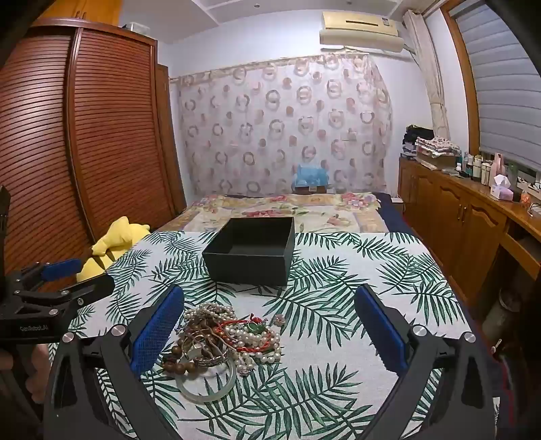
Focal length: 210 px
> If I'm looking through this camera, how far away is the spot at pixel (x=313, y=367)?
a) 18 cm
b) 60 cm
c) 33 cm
a)
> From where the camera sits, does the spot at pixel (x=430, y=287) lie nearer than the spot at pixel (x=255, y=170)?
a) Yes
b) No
a)
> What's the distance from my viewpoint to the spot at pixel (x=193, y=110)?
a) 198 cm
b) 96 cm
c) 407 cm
a)
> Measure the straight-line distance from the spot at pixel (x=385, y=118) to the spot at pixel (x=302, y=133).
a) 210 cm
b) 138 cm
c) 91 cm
c)
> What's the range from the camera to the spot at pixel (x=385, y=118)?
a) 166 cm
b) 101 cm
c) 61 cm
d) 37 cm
a)
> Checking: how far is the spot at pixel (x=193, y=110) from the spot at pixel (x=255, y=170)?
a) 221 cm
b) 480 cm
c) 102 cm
c)
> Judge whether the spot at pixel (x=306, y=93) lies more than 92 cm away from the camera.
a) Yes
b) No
a)
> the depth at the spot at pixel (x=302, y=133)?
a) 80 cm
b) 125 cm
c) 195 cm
c)
